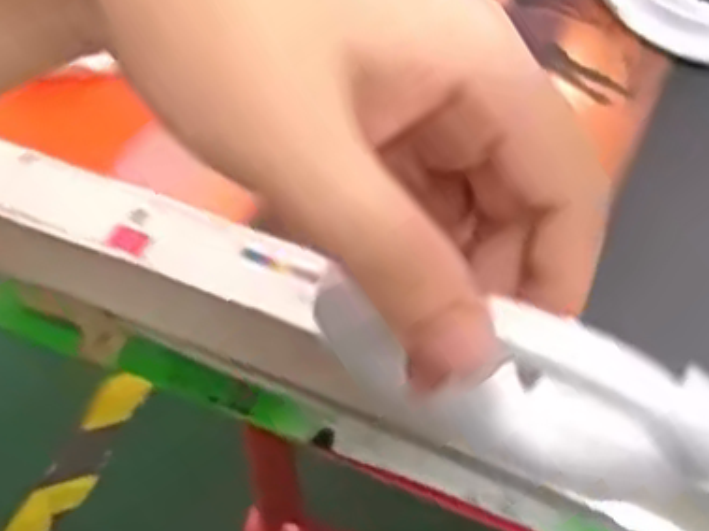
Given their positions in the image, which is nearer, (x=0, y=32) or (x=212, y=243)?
(x=0, y=32)

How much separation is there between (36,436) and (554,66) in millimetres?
886

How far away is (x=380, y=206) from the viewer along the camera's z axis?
0.848 ft

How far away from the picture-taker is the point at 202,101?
260 millimetres

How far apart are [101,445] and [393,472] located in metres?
0.69

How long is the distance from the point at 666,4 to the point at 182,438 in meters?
0.84

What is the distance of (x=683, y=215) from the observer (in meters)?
0.53

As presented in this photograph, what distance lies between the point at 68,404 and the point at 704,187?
2.866ft

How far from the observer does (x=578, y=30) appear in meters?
0.53

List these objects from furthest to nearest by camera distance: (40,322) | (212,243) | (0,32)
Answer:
(40,322) > (212,243) > (0,32)

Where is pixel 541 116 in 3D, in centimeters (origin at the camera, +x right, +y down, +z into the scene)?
(4.5, -3.5, 26.9)

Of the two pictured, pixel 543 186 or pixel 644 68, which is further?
pixel 644 68

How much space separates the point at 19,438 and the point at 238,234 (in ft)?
2.81

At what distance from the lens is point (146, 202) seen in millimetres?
479

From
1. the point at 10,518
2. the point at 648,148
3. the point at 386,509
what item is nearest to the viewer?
the point at 648,148

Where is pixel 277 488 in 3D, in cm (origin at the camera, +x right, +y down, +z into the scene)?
(-6.7, 19.9, 101.3)

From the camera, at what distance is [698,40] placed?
500mm

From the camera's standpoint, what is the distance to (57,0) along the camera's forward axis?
0.922 ft

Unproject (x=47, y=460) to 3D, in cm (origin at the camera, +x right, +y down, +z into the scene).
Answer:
(-31.5, 20.6, 122.4)

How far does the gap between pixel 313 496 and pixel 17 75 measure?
736 mm

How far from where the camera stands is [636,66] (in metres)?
0.51

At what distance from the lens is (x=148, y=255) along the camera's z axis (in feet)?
1.52
